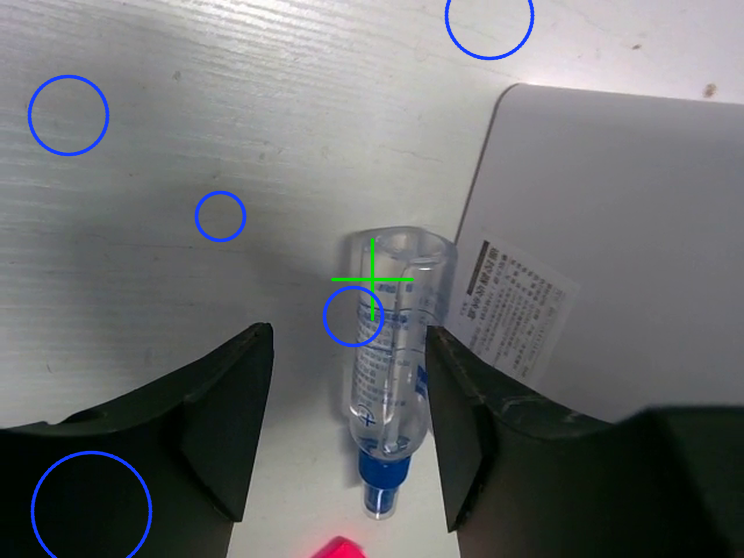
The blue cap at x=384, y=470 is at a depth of 7.3 in.
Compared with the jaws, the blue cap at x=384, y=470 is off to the right.
